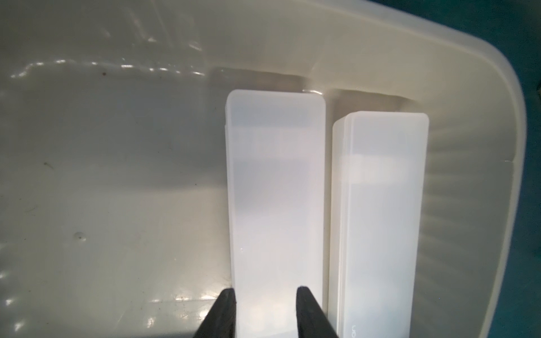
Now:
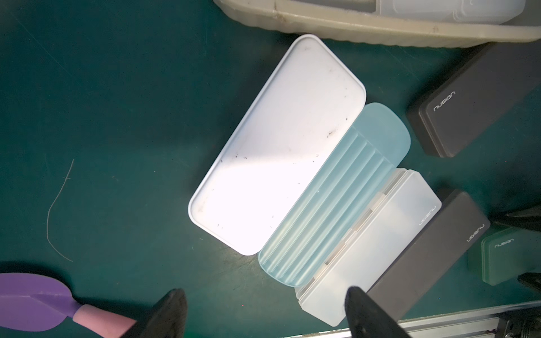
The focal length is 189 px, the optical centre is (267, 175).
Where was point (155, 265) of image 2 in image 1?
out of view
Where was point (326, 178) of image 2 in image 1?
out of view
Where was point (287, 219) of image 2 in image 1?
out of view
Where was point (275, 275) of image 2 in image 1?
out of view
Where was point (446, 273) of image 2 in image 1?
out of view
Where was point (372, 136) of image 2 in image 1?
out of view
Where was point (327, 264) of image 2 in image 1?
out of view
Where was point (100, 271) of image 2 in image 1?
out of view
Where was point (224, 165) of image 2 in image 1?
out of view
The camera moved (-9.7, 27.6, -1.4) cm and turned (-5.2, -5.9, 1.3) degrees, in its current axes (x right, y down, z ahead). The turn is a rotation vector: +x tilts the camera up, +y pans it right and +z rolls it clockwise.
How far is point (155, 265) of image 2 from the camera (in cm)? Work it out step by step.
Same point in image 1: out of view, so can't triangulate
Estimated depth ≈ 22.0 cm
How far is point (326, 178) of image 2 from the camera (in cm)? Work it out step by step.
Same point in image 1: out of view, so can't triangulate
Estimated depth ≈ 20.9 cm
